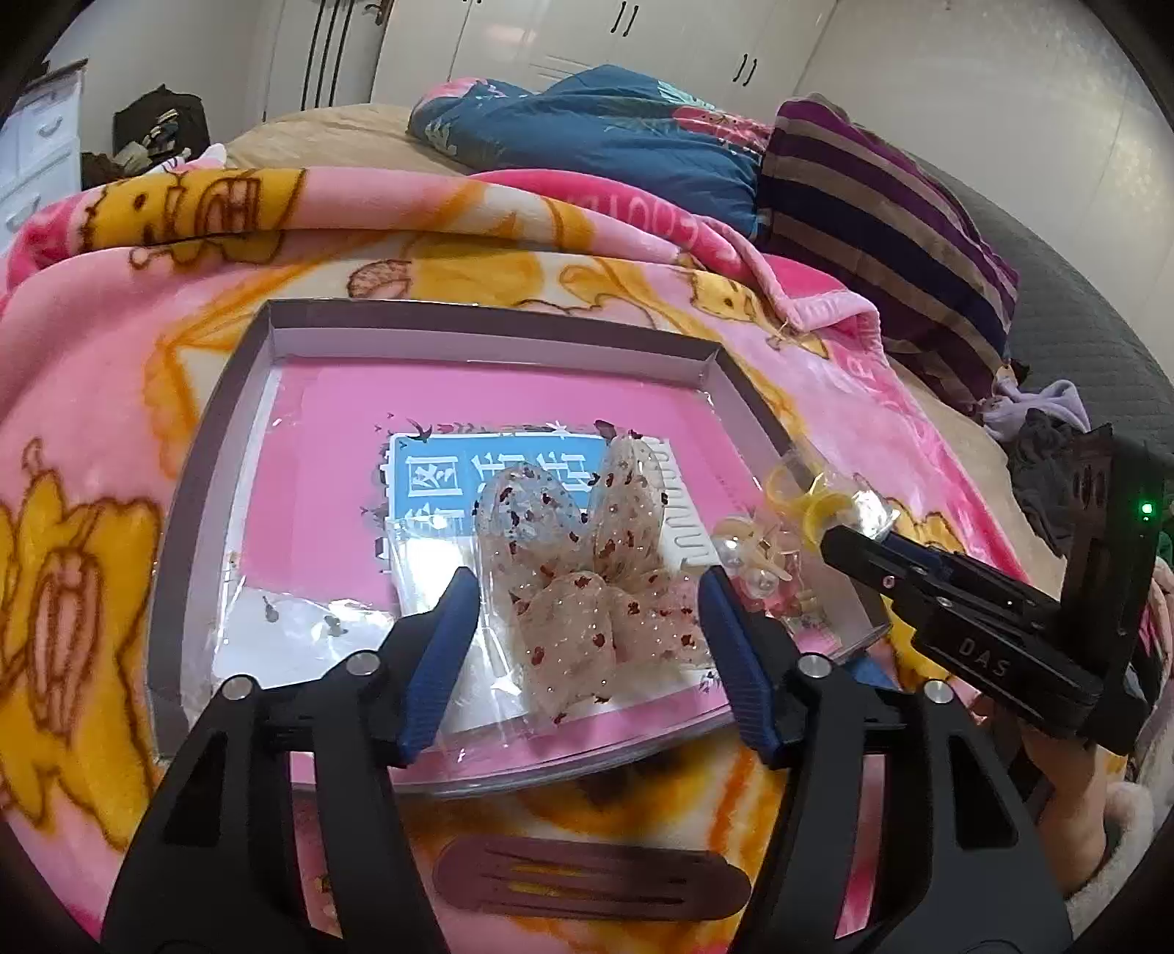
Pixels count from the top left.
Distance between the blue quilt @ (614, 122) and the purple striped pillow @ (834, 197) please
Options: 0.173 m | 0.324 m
0.324 m

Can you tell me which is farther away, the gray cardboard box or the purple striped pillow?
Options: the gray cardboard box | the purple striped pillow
the purple striped pillow

